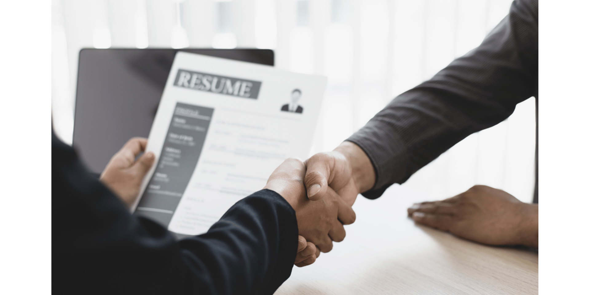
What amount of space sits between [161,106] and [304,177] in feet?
0.99

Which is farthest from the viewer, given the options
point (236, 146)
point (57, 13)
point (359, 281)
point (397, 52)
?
point (397, 52)

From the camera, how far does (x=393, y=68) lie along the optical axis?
6.96 feet

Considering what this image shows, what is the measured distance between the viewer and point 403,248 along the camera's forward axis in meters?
0.60

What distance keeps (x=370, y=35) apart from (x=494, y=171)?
3.63ft

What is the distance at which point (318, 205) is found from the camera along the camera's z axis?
2.09ft

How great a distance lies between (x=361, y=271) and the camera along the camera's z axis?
0.52m

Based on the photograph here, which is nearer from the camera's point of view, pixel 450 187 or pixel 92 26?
pixel 92 26

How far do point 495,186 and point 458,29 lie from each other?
37.8 inches

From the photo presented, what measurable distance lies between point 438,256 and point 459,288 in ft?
0.34

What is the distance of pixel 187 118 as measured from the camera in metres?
0.68

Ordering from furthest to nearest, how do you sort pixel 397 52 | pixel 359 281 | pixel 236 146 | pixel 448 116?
pixel 397 52 > pixel 448 116 > pixel 236 146 > pixel 359 281

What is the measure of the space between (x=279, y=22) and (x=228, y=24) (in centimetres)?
27

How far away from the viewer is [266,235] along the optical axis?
0.41 m

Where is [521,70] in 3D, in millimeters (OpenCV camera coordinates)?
(478, -161, 769)

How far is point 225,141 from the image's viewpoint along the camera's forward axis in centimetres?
66

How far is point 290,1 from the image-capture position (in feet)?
6.29

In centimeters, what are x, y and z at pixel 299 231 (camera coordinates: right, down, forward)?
(1, 14, 62)

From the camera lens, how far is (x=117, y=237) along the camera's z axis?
27cm

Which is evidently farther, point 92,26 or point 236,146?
point 92,26

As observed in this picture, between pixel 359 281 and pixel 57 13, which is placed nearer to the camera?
pixel 359 281

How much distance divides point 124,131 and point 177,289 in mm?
613

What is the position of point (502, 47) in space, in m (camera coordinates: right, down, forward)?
(0.45, -0.22, 0.79)
